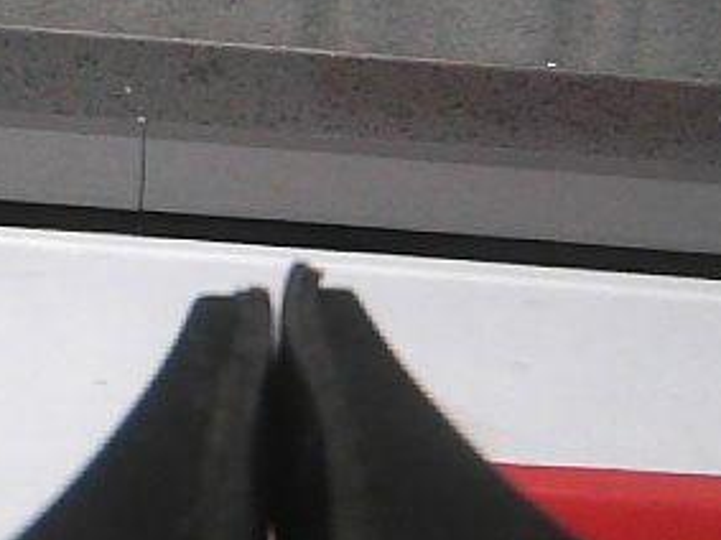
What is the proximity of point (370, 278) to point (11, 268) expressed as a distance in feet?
0.52

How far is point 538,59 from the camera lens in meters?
0.56

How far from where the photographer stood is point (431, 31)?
1.889ft

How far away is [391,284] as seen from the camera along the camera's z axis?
1.844 feet

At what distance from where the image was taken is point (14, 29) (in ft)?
1.71

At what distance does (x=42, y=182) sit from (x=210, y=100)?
0.09 meters

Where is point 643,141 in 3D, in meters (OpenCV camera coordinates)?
(0.125, -0.058, 0.564)

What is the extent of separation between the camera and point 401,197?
582 mm

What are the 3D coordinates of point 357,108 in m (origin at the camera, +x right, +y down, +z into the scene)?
(-0.001, -0.071, 0.547)

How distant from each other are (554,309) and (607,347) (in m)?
0.03

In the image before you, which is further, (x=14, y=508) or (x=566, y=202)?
(x=566, y=202)

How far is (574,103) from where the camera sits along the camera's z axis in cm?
55.3

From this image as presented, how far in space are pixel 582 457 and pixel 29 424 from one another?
19.7 cm

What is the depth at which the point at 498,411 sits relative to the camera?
19.18 inches

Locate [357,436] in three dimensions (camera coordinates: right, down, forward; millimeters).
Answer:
(0, 12, 91)

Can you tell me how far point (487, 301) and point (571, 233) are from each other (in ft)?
0.22

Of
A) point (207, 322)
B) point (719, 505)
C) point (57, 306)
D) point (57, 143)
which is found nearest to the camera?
point (207, 322)

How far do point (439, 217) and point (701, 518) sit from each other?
8.68 inches

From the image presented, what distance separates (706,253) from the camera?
60.9 cm

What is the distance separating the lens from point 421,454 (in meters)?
0.09

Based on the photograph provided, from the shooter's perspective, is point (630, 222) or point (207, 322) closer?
point (207, 322)

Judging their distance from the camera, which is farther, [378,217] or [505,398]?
[378,217]

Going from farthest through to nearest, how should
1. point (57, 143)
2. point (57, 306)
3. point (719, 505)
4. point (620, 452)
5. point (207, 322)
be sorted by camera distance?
point (57, 143), point (57, 306), point (620, 452), point (719, 505), point (207, 322)
